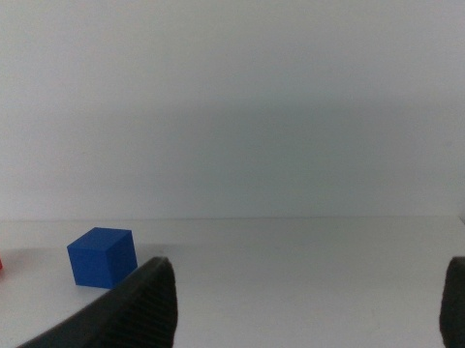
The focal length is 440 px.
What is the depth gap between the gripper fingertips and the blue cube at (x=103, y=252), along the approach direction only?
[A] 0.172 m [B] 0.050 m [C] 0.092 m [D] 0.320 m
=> [D]
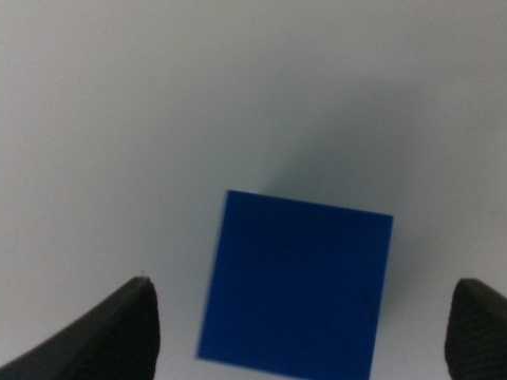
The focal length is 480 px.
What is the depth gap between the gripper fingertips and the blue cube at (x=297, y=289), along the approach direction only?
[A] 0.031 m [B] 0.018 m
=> [B]
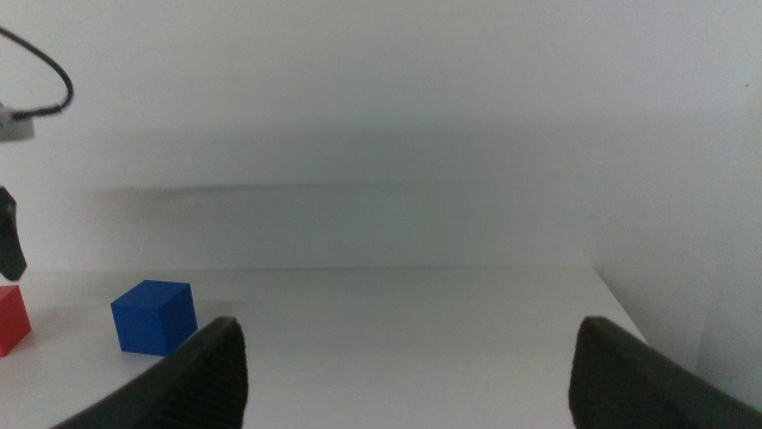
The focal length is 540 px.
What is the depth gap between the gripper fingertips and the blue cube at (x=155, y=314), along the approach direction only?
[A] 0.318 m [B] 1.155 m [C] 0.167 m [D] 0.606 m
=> [A]
